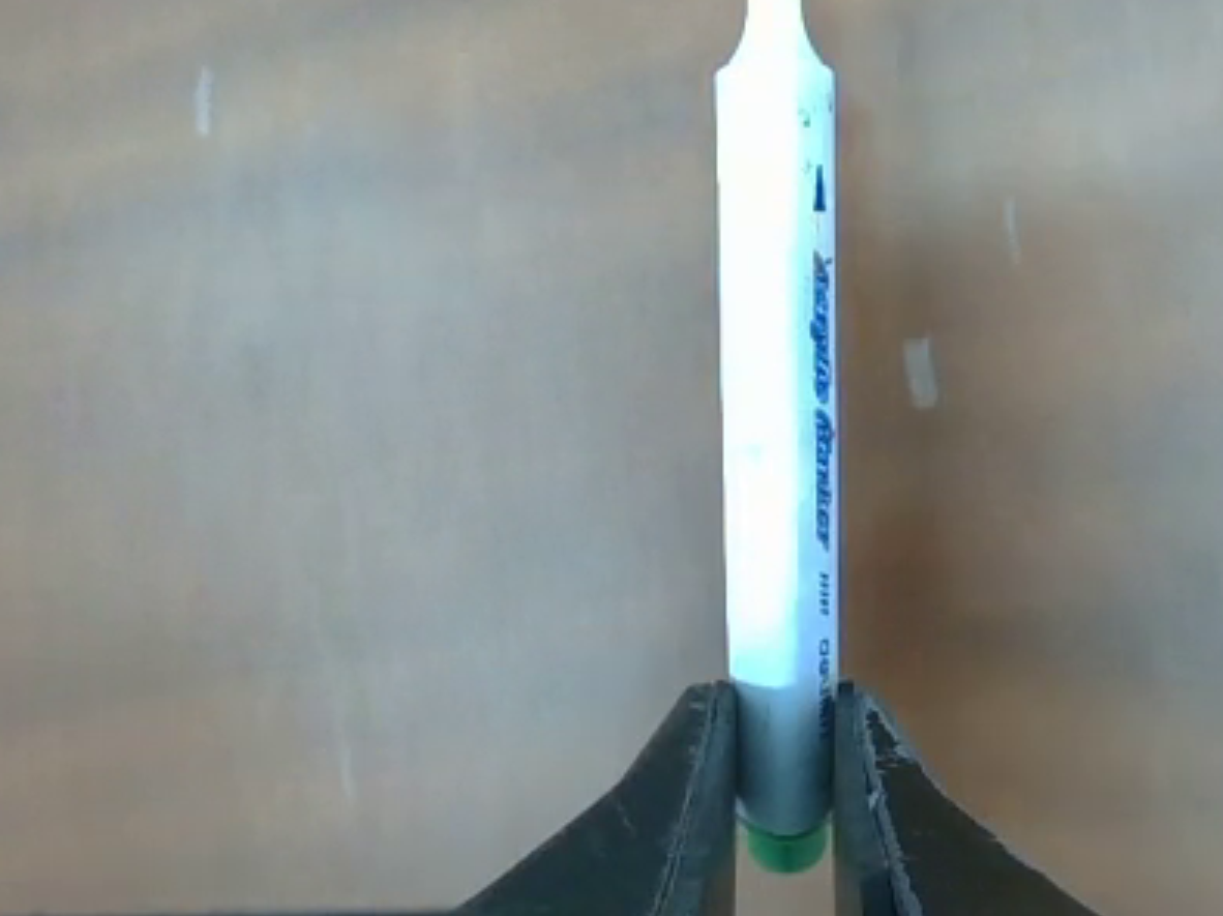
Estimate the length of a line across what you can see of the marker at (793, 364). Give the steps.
Real size ~ 1.2 cm
Edges: (721, 365), (833, 364)
Size in pixels = sqrt((833 - 721)**2 + (365 - 364)**2) = 112 px
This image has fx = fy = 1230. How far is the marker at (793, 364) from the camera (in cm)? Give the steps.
Distance = focal length * real size / size in pixels = 1230 * 1.2 / 112 = 13.2 cm
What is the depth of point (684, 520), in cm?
17.1
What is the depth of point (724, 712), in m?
0.133
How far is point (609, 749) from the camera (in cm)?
18.2
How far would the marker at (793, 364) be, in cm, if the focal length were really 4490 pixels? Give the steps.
Distance = focal length * real size / size in pixels = 4490 * 1.2 / 112 = 48.1 cm
